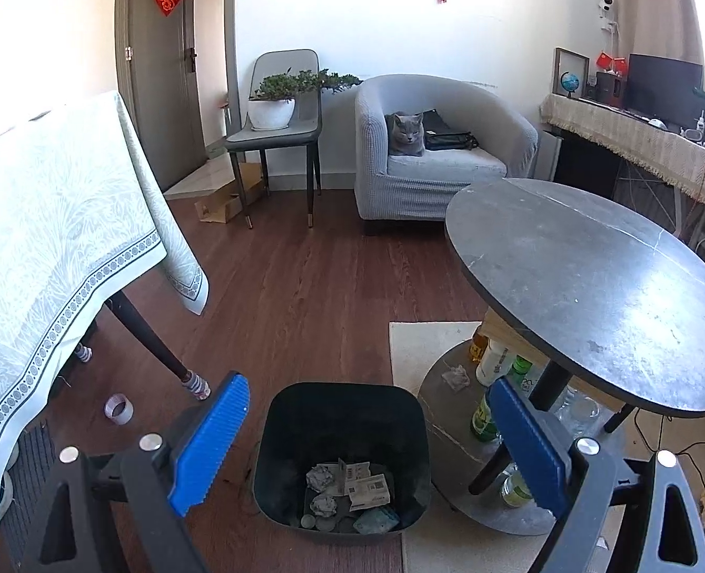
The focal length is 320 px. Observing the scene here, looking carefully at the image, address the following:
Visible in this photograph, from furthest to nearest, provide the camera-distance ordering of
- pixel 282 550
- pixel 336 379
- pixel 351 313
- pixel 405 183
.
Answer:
pixel 405 183 → pixel 351 313 → pixel 336 379 → pixel 282 550

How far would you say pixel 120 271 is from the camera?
1.267 ft

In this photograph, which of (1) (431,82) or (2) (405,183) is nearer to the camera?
(2) (405,183)

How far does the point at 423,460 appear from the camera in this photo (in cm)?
39.1

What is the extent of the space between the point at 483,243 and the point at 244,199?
130.7 centimetres

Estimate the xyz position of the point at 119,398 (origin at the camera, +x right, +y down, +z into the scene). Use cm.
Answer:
(-64.0, 30.3, 67.7)

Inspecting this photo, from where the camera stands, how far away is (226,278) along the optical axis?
1.147 metres

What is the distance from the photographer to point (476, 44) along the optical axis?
1.244 meters

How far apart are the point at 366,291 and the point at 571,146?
132.2 centimetres

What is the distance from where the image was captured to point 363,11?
1.187 metres

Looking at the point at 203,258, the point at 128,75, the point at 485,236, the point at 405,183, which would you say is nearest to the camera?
the point at 485,236

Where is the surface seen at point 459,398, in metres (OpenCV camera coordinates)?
(0.210, 0.222, 0.586)

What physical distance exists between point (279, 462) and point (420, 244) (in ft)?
3.423

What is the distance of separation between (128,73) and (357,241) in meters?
1.918

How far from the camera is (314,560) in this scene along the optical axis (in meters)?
0.443

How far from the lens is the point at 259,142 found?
1.204 meters

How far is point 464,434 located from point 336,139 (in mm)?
1558

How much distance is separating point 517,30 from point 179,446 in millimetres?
1999

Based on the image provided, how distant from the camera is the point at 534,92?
53.50 inches

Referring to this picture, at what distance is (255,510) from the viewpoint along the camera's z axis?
1.720 feet

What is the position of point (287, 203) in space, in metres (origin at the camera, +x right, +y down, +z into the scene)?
(-0.347, -0.443, 1.663)

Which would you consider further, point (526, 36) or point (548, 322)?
point (526, 36)

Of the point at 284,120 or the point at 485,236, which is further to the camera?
the point at 284,120
